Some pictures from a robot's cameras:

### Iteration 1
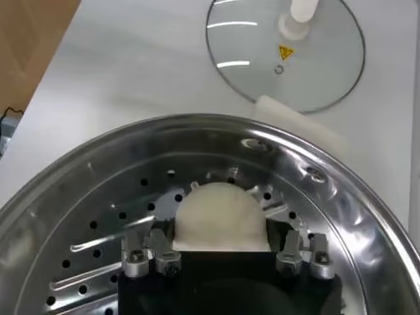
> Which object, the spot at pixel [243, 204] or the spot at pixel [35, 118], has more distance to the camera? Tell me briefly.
The spot at pixel [35, 118].
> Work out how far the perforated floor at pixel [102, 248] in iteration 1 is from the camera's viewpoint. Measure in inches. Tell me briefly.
9 inches.

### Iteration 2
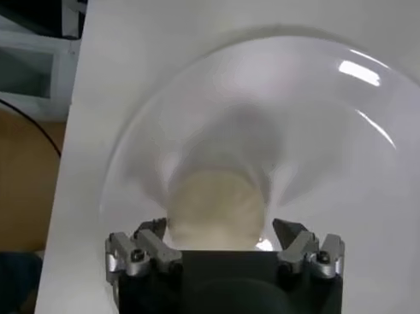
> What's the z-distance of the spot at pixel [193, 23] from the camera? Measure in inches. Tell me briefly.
Somewhere near 10 inches.
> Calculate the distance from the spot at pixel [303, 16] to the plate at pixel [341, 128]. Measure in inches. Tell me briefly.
It comes to 4 inches.
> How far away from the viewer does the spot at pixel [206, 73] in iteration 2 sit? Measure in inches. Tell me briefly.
Around 9 inches.

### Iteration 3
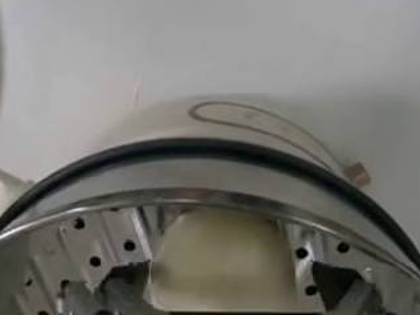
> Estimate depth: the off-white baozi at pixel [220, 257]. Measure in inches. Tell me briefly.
The depth is 9 inches.

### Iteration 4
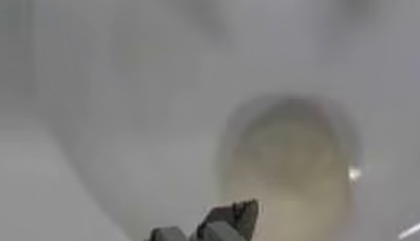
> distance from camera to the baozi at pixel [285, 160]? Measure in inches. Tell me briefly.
12 inches.

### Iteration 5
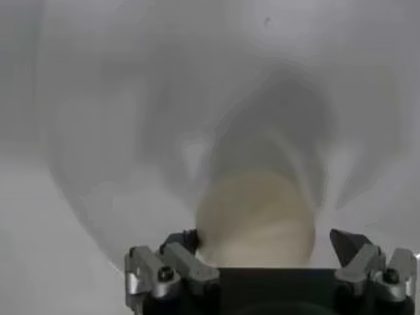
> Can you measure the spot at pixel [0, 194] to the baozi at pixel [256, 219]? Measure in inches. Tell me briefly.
Around 7 inches, point to point.
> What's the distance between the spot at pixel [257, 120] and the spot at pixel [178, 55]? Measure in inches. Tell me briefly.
Around 3 inches, point to point.
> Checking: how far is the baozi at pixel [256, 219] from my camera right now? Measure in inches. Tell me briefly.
Approximately 9 inches.
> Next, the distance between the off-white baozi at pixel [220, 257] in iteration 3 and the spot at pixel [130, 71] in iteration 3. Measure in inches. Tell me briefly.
Just about 7 inches.

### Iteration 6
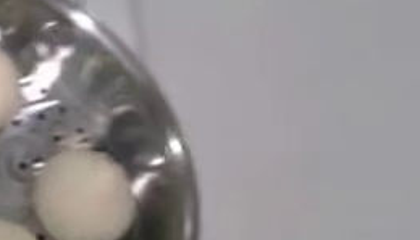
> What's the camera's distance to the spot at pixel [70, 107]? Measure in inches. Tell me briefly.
Estimated at 17 inches.
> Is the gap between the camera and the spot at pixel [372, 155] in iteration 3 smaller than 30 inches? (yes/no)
Yes
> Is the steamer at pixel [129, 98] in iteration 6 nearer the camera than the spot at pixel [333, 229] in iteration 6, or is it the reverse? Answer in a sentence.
The nearer one is the steamer at pixel [129, 98] in iteration 6.
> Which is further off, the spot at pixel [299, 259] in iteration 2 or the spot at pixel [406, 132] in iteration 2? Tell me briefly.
the spot at pixel [406, 132] in iteration 2
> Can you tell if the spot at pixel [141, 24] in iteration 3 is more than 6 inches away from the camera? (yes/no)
Yes
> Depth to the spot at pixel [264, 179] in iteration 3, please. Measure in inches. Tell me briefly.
Roughly 8 inches from the viewpoint.
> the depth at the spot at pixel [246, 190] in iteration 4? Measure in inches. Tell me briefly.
Roughly 12 inches from the viewpoint.
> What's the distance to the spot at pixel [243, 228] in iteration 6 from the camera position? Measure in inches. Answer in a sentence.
The camera is 22 inches from the spot at pixel [243, 228] in iteration 6.
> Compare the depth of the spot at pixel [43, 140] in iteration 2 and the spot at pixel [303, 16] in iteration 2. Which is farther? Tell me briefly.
The spot at pixel [43, 140] in iteration 2.
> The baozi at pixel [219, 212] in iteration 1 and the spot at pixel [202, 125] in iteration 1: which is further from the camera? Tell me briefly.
the baozi at pixel [219, 212] in iteration 1
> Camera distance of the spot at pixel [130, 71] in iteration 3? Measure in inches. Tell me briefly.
Roughly 14 inches.
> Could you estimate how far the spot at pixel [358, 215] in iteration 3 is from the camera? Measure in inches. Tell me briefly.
Close to 8 inches.
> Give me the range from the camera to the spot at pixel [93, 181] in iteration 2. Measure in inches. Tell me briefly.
Maybe 10 inches.
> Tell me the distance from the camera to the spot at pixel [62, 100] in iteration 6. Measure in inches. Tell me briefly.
17 inches or so.
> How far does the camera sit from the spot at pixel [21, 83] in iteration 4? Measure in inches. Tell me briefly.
About 14 inches from the camera.
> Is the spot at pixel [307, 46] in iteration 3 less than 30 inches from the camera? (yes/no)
Yes
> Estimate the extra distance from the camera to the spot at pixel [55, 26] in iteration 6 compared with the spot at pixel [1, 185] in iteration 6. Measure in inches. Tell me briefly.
2 inches, approximately.
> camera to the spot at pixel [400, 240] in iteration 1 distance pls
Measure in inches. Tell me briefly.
It's 7 inches away.
